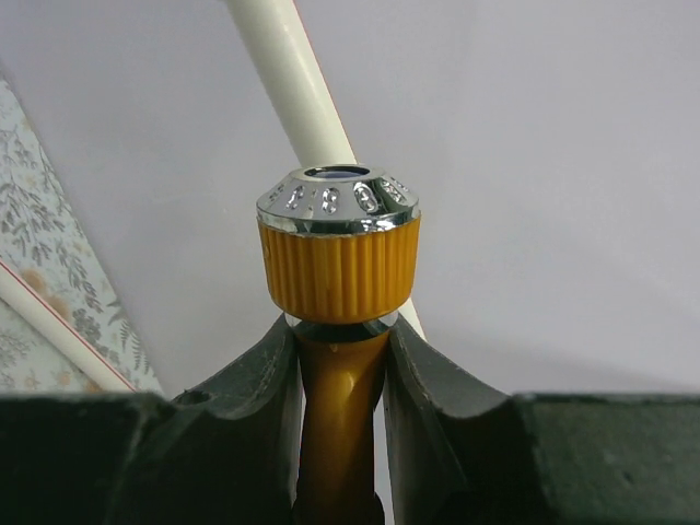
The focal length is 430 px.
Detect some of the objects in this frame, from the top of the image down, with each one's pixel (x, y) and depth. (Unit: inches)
1. white pipe: [272, 33]; 6.8 in
2. white pipe: [14, 291]; 17.9 in

